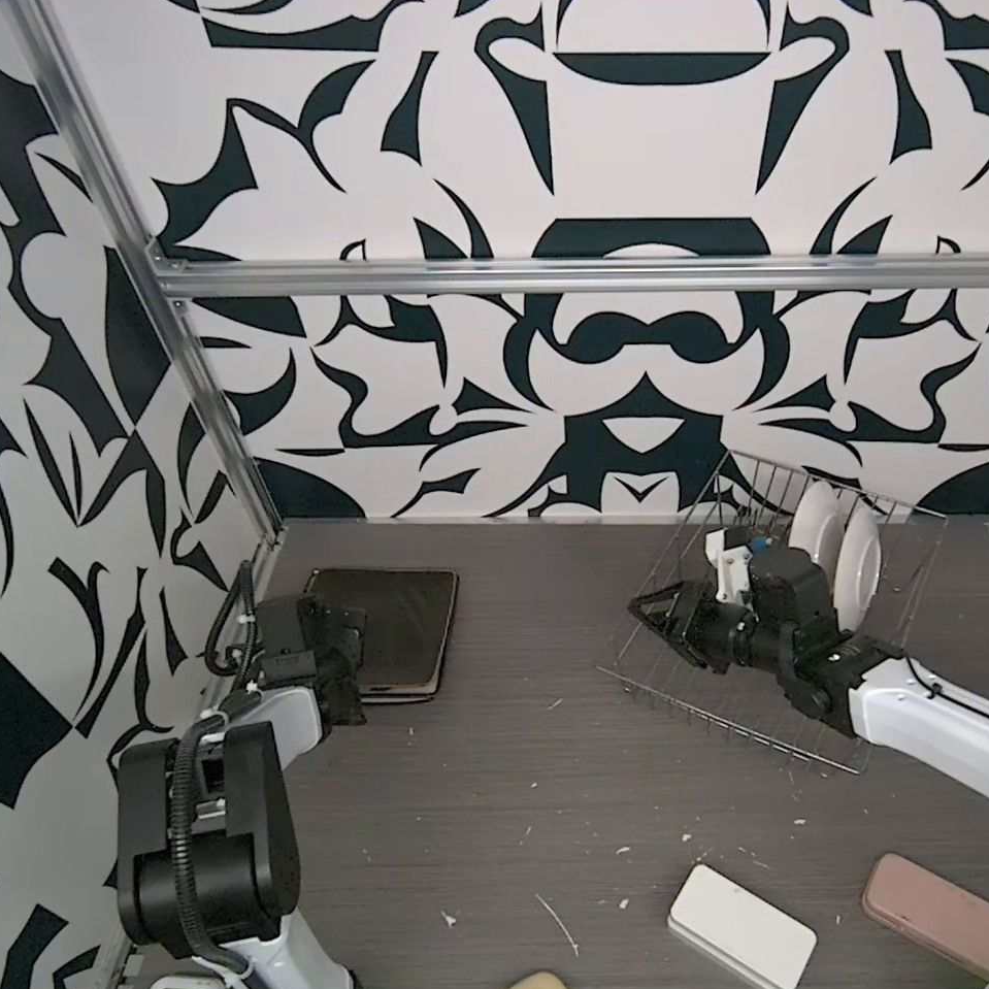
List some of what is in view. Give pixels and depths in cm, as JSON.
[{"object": "white rectangular case", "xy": [755, 942], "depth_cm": 79.2}]
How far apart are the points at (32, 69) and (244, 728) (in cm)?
73.6
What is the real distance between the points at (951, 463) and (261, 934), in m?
1.123
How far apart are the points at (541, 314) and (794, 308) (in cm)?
33.1
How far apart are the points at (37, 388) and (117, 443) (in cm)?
13.4
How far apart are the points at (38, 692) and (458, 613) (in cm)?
50.0
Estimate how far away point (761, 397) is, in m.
1.132
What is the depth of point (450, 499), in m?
1.254
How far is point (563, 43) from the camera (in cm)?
78.6
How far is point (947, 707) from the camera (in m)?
0.573
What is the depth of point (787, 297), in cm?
101.4
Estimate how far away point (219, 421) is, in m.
1.113
